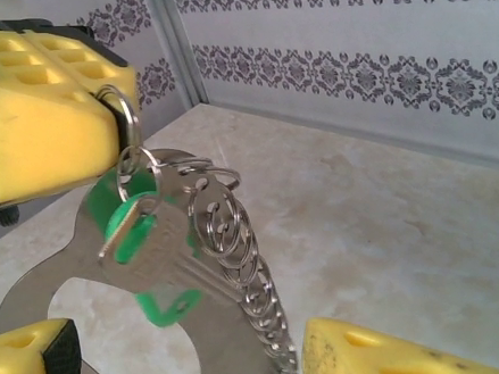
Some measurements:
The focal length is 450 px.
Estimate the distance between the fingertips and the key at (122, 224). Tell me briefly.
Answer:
Close to 35 mm.
